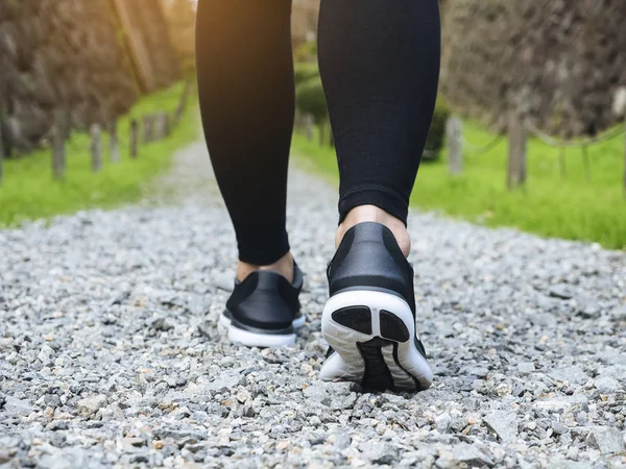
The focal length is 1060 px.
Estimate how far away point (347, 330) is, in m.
0.914
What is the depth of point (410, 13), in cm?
93.9
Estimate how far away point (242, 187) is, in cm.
111.5
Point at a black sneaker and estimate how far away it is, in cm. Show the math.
Pixel: (372, 314)
Opposite edges: (360, 224), (383, 389)
Apparent span = sqrt((383 - 360)**2 + (389 - 224)**2) = 167 px
True span ~ 14.5 cm
Depth = focal length * true span / apparent span = 1060 * 14.5 / 167 = 92.0 cm
